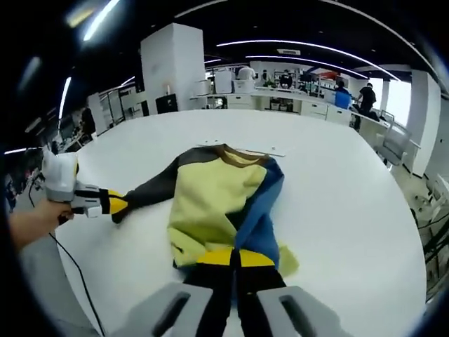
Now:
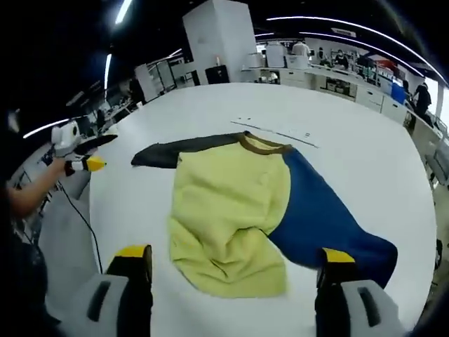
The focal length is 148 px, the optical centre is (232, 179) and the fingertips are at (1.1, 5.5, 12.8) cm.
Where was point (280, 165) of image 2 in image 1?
[262, 173]
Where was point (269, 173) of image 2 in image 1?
[251, 181]
